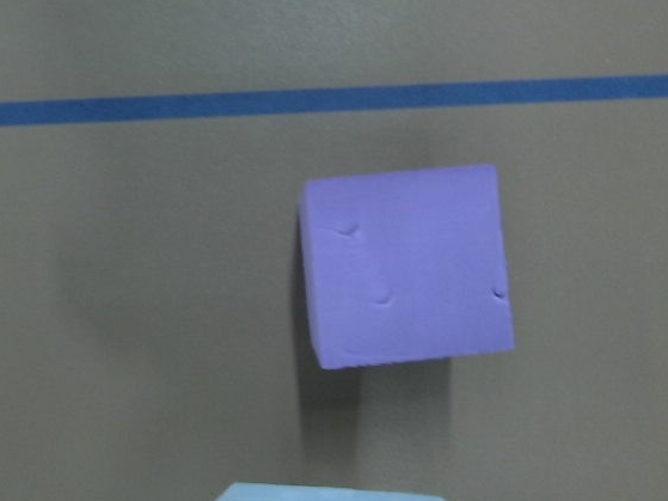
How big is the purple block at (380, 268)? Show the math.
Physical size ≈ 6.0 cm
Endpoints: (306, 276), (503, 256)
Apparent size = √((503 − 306)² + (276 − 256)²) = 198 px
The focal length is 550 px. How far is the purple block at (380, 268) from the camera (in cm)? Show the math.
Distance from the camera = focal length × physical size ÷ apparent size = 550 × 6.0 ÷ 198 = 16.7 cm
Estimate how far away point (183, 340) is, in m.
0.224
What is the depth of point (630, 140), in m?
0.231
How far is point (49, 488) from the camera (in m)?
0.223
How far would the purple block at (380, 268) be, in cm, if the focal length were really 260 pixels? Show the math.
Distance from the camera = focal length × physical size ÷ apparent size = 260 × 6.0 ÷ 198 = 7.9 cm
